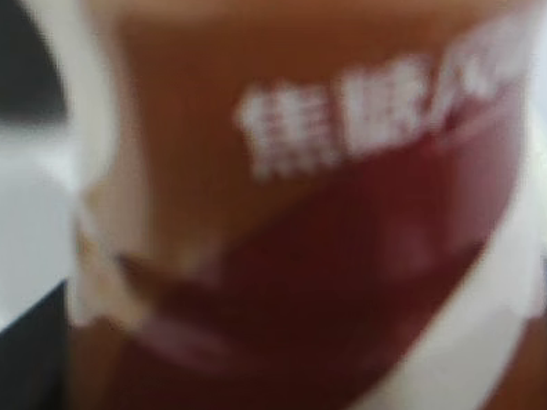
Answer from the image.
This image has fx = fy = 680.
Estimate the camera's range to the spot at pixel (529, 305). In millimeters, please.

The spot at pixel (529, 305) sits about 92 millimeters away.

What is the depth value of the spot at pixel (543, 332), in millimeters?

That's 87 millimeters.

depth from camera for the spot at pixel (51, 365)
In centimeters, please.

The camera is 8.3 centimeters from the spot at pixel (51, 365).

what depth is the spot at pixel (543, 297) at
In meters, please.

The camera is 0.091 meters from the spot at pixel (543, 297).

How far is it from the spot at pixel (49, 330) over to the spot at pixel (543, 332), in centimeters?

About 6.3 centimeters, straight-line.

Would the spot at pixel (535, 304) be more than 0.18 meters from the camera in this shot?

No.

